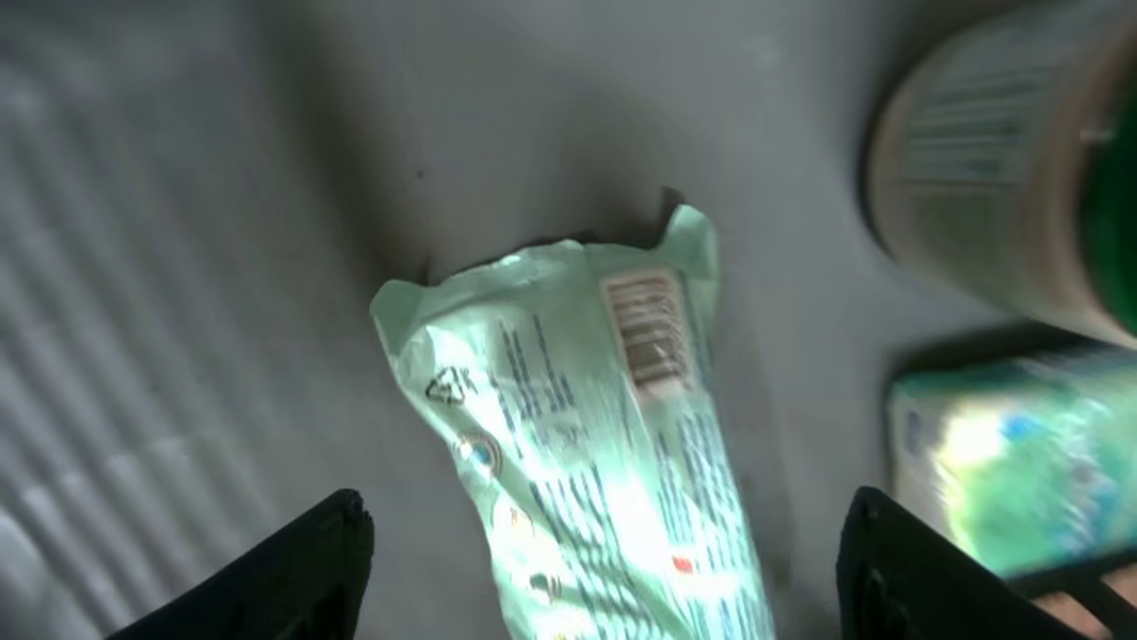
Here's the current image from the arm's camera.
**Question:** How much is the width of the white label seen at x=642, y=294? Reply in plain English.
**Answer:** 1.6 cm or so.

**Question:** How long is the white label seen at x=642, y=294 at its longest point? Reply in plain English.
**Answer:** I'd put the white label seen at x=642, y=294 at 2.9 cm.

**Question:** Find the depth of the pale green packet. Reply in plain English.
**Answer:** About 13.0 cm from the camera.

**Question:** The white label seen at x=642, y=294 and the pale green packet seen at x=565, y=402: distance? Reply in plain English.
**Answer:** Close to 3.0 cm.

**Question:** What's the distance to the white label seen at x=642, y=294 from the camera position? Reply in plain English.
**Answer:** It's roughly 13.3 cm from the lens.

